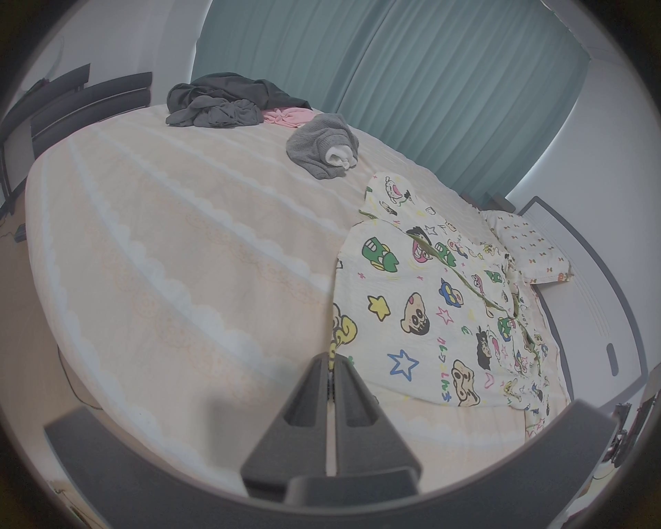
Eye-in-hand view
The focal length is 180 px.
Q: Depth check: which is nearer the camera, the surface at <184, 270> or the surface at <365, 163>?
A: The surface at <184, 270>.
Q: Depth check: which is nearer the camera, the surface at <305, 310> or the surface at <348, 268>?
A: The surface at <305, 310>.
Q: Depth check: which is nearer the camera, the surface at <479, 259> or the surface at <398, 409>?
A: The surface at <398, 409>.
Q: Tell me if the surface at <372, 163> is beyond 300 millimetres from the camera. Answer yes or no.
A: Yes.
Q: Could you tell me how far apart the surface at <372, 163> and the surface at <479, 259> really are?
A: Approximately 389 millimetres.
